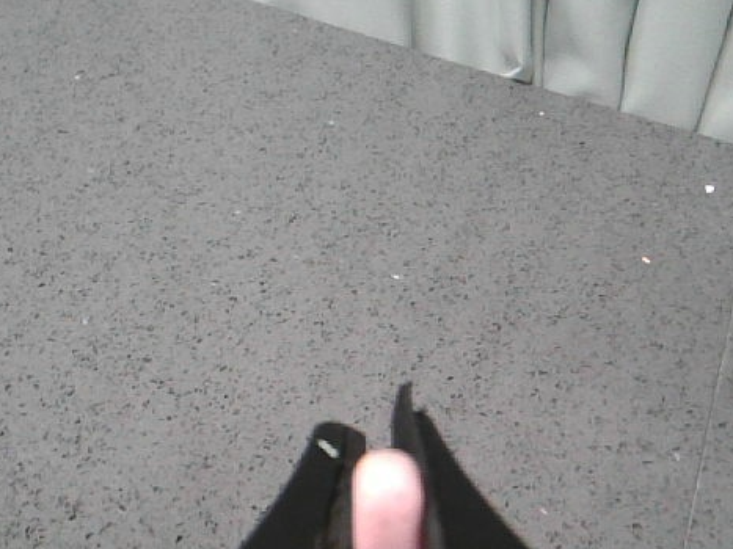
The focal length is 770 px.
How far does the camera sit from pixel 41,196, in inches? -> I'd say 16.4 inches.
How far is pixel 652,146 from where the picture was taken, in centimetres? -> Close to 47.4 centimetres.
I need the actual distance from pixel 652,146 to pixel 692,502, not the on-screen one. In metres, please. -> My estimate is 0.236 metres.
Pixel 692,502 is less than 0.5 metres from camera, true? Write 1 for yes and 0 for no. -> 1
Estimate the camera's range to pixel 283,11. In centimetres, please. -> Around 56.0 centimetres.
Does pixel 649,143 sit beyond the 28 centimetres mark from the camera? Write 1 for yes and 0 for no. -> 1
